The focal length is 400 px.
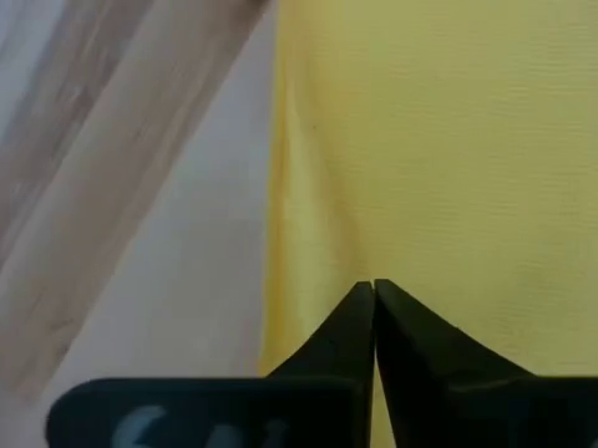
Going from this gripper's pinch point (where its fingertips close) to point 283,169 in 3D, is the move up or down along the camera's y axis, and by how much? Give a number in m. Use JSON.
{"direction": "up", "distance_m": 0.040}

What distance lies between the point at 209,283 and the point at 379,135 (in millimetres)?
83

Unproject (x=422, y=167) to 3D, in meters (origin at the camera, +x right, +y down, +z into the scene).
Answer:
(0.043, -0.020, 0.138)

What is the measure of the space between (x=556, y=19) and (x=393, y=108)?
0.063 m

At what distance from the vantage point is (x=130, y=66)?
16.8cm

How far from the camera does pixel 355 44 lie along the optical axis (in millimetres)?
146

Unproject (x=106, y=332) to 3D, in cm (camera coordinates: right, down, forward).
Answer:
(-7.5, 4.3, 16.3)

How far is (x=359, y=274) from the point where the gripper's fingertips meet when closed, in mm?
34

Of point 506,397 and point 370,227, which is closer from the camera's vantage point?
point 506,397

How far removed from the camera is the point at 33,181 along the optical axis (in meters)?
0.176

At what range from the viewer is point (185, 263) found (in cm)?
15.8

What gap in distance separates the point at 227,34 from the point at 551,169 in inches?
5.08

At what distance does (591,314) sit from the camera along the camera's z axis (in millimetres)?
123

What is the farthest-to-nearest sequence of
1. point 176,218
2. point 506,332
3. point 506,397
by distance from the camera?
point 176,218 → point 506,332 → point 506,397

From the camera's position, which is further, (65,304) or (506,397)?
(65,304)

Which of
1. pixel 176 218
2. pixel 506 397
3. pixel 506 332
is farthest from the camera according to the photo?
pixel 176 218

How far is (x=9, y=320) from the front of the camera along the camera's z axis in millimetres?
173

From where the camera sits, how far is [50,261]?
0.561ft

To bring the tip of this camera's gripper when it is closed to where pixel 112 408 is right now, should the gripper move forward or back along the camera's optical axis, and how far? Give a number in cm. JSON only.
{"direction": "back", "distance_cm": 7.1}

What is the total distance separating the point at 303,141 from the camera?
150 millimetres

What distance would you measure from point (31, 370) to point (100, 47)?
133 millimetres

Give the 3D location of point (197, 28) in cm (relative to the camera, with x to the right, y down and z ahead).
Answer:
(-4.0, -7.7, 16.2)

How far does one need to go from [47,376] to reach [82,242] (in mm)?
55

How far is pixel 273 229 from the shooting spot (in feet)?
0.495

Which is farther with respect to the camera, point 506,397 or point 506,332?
point 506,332

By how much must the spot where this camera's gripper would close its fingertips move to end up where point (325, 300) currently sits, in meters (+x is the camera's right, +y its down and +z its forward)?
(-0.009, 0.007, 0.036)
